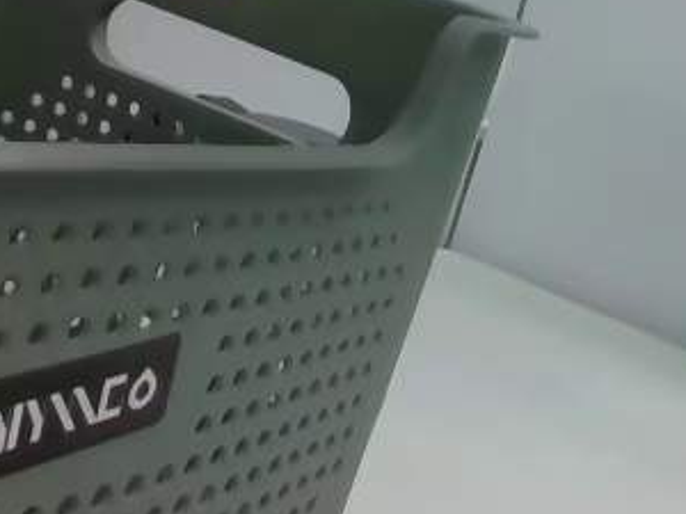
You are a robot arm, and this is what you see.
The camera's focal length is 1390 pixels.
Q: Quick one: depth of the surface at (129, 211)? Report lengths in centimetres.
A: 27.6
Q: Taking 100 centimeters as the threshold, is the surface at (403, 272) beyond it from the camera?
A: no
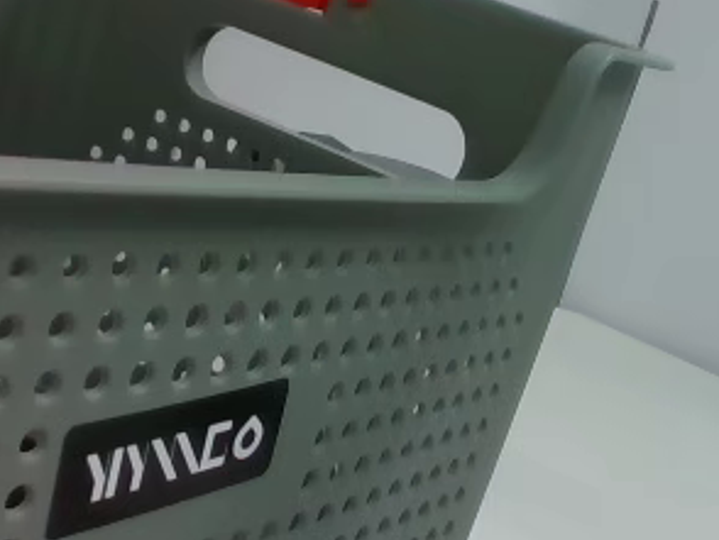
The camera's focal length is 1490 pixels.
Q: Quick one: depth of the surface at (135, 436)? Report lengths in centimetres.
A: 27.0
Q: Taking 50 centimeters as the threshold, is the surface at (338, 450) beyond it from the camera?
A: no
